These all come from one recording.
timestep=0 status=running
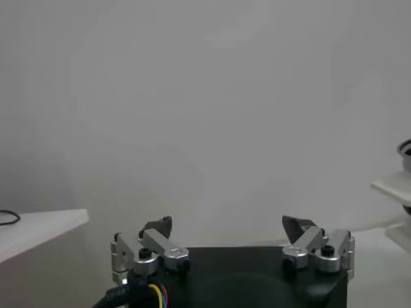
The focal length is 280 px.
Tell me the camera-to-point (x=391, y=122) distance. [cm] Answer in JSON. {"estimate_cm": 57.7}
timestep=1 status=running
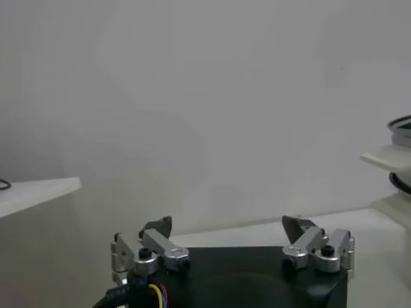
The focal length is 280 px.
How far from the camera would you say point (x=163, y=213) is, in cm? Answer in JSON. {"estimate_cm": 68.8}
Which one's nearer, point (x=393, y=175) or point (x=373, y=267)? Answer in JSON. {"estimate": "point (x=393, y=175)"}
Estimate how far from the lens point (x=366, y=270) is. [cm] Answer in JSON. {"estimate_cm": 40.3}
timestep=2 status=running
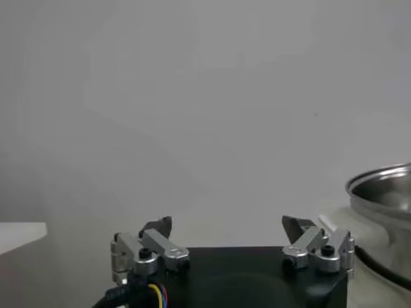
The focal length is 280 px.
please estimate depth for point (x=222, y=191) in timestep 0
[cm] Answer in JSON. {"estimate_cm": 64.8}
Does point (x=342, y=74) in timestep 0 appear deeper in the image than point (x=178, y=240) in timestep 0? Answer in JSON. {"estimate": false}
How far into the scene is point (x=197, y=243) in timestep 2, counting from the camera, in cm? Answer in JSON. {"estimate_cm": 65.6}
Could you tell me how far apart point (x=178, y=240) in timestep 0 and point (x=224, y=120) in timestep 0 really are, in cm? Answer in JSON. {"estimate_cm": 31.3}
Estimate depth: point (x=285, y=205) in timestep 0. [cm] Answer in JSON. {"estimate_cm": 62.9}
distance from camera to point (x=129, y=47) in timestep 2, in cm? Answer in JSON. {"estimate_cm": 65.2}
